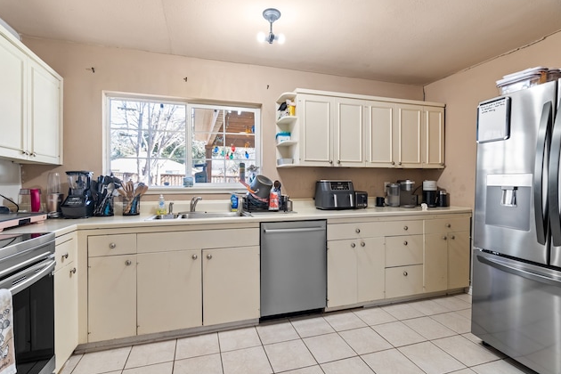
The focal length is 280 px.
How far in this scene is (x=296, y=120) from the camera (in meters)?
2.72

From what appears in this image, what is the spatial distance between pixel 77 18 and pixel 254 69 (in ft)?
4.85

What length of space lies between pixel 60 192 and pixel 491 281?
343 cm

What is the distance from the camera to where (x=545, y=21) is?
2110 millimetres

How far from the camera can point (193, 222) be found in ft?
6.76

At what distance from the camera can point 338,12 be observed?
1988 millimetres

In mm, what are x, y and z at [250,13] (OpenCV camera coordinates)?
(-218, -1261, 2006)

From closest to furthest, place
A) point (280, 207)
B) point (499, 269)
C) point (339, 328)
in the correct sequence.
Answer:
point (499, 269) → point (339, 328) → point (280, 207)

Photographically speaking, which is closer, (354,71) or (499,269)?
(499,269)

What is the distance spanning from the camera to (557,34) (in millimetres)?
2250

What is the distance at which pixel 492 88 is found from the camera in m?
2.72

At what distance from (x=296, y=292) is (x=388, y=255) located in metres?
0.95

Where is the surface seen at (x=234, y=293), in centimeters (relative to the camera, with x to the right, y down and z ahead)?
(-36, 84, 217)

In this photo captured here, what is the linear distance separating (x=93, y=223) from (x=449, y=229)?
3.14 m

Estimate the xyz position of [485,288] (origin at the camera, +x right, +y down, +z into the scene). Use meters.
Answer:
(1.44, 0.71, 1.92)

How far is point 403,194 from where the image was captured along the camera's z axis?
3.22 metres

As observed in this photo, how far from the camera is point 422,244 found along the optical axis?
2.69 m

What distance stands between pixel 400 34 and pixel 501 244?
177cm

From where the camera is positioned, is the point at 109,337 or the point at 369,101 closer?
the point at 109,337

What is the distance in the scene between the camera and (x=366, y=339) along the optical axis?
6.74ft

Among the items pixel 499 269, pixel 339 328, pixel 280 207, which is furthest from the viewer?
pixel 280 207

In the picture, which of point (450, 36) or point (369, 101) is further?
point (369, 101)

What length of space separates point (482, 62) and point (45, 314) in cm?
408
